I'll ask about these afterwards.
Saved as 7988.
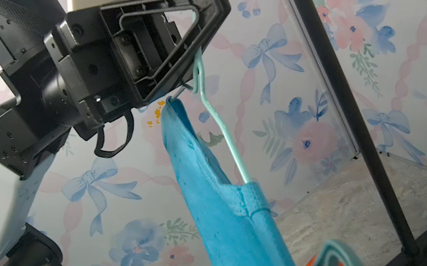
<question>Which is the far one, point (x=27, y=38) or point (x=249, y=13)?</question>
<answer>point (x=249, y=13)</answer>
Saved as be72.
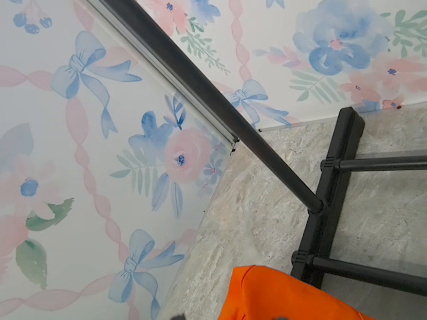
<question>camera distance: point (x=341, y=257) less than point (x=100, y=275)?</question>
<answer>yes</answer>
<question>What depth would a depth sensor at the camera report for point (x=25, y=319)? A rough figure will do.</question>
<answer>0.60m</answer>
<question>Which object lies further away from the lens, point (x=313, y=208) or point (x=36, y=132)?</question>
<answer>point (x=36, y=132)</answer>
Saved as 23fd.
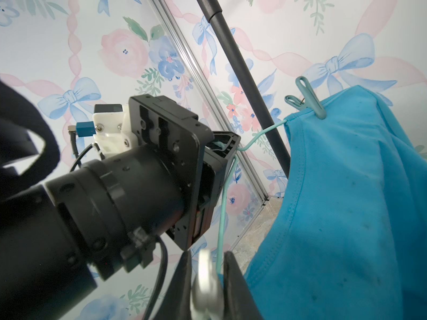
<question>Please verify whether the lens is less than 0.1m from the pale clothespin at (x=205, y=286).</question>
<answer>yes</answer>
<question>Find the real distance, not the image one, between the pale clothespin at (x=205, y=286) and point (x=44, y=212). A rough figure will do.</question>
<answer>0.07m</answer>
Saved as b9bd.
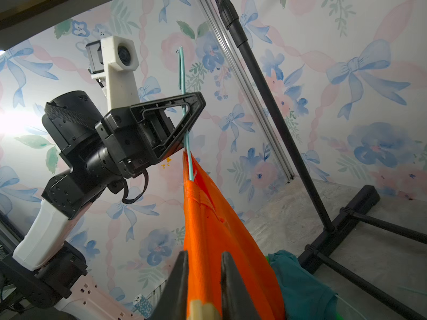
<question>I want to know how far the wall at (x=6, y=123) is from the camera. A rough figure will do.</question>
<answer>0.55m</answer>
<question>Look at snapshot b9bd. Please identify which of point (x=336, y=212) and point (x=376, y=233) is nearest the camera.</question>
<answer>point (x=376, y=233)</answer>
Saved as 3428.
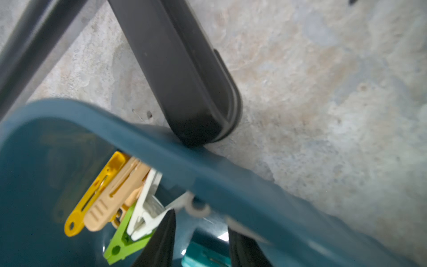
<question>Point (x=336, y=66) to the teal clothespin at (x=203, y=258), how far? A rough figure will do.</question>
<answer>0.13m</answer>
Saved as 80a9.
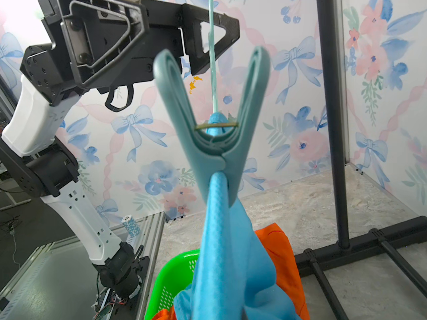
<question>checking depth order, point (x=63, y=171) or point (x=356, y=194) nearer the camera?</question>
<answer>point (x=63, y=171)</answer>
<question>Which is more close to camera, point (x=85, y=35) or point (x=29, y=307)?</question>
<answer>point (x=85, y=35)</answer>
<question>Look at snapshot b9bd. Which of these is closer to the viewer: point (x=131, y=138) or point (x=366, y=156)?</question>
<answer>point (x=131, y=138)</answer>
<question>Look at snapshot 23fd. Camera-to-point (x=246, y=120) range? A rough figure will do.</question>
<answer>0.67m</answer>
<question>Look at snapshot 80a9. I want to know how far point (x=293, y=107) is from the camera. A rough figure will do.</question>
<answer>0.76m</answer>
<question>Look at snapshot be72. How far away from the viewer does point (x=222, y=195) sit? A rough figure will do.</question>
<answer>0.76m</answer>
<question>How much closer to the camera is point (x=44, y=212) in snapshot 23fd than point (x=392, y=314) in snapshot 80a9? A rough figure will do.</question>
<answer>0.32m</answer>
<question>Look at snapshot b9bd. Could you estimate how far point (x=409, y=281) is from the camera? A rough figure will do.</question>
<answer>0.37m</answer>
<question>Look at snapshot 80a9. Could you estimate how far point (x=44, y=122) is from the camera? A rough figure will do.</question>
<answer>0.37m</answer>
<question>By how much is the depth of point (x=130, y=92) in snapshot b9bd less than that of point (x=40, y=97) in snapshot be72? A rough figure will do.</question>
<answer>0.41m</answer>
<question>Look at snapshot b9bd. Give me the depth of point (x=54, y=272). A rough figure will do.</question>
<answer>0.36m</answer>
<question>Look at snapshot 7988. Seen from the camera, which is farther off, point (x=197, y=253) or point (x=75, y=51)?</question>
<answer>point (x=197, y=253)</answer>
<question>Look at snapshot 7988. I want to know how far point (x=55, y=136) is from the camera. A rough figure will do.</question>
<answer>0.31m</answer>
